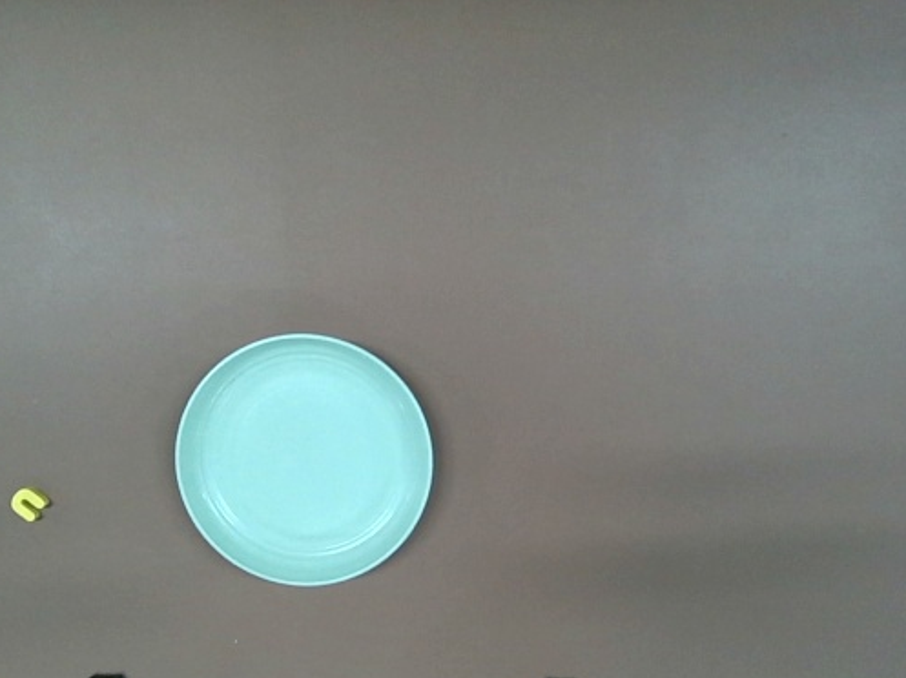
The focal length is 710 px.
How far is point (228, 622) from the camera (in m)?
0.60
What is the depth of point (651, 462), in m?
0.56
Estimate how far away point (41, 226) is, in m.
0.55
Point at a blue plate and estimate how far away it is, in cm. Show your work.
Location: (305, 445)
Endpoints: (175, 459), (432, 459)
Size in pixels = 432 - 175 = 257 px
True size ~ 19.9 cm
Depth = focal length * true size / size in pixels = 710 * 19.9 / 257 = 55.0 cm
